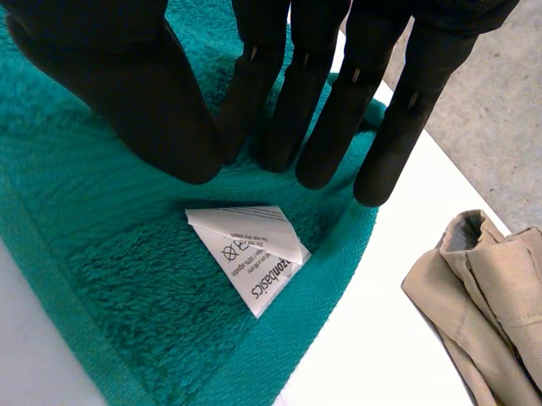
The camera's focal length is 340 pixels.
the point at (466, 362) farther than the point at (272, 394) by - 0.07 m.
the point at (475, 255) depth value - 0.17 m.
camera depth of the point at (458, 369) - 0.18 m.
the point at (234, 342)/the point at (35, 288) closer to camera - The point at (35, 288).
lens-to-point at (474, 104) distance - 0.52 m.
